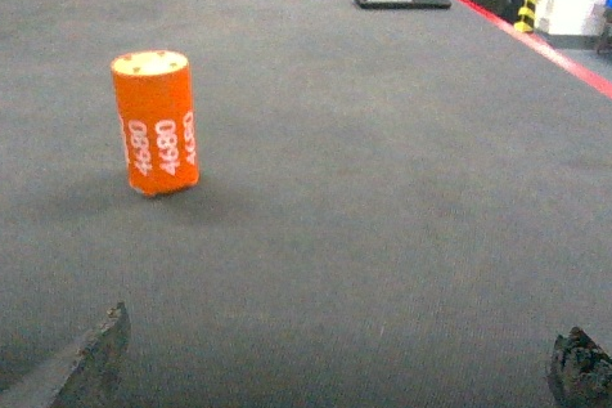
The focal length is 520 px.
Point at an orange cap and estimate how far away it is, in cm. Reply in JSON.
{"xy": [156, 122], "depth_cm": 30.3}
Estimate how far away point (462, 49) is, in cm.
69.9
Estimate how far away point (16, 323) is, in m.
0.24
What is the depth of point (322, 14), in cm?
88.4
